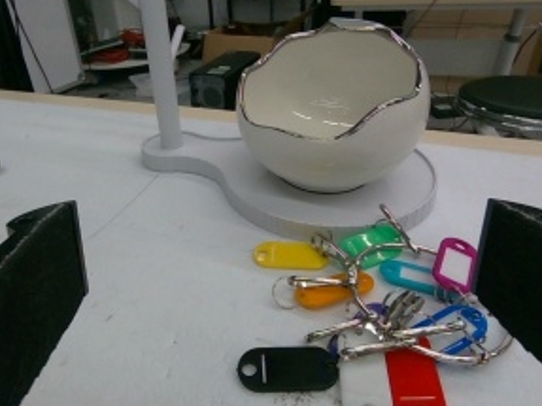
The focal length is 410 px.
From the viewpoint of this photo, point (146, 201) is 32.1 centimetres away.
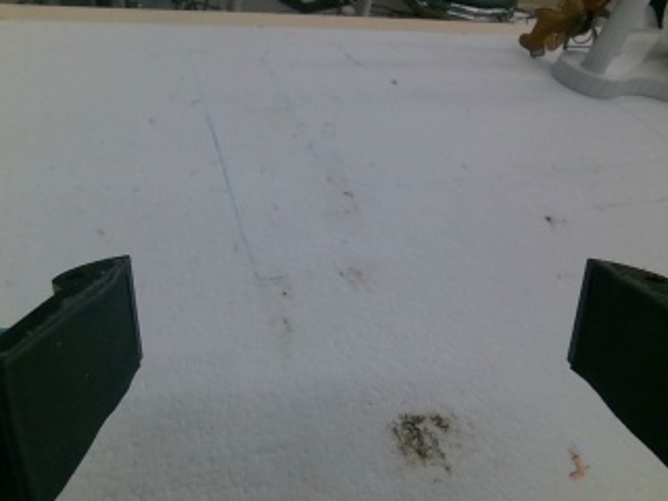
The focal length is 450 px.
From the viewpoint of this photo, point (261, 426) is 15.3 centimetres away.
